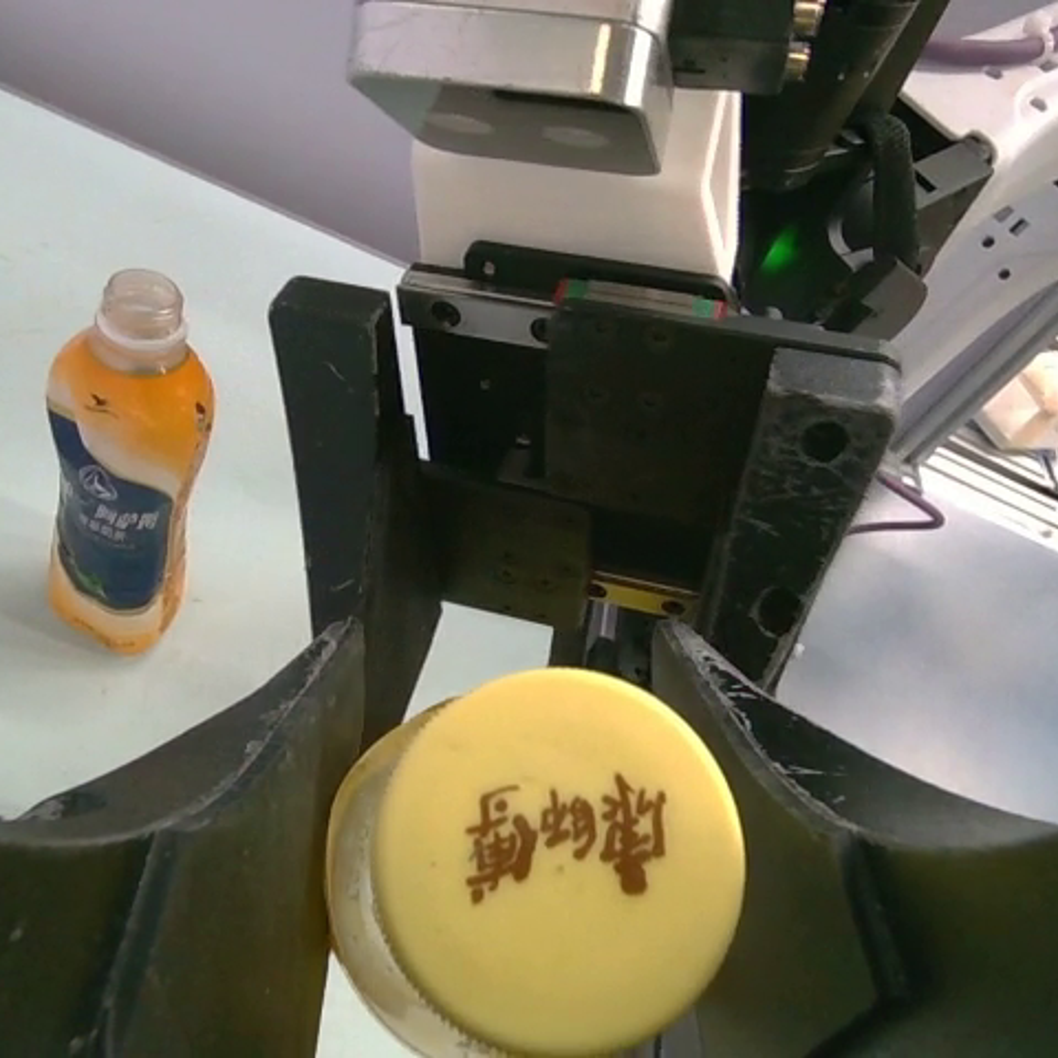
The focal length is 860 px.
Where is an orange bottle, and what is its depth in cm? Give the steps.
Position in the image: (126, 463)
Endpoints: (58, 461), (201, 461)
Apparent span = 201 − 58 = 143 px
Real span ≈ 5.6 cm
Depth = focal length × real span ÷ apparent span = 860 × 5.6 ÷ 143 = 33.7 cm
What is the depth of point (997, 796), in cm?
62.5
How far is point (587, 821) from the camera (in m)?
0.07
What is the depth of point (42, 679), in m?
0.42
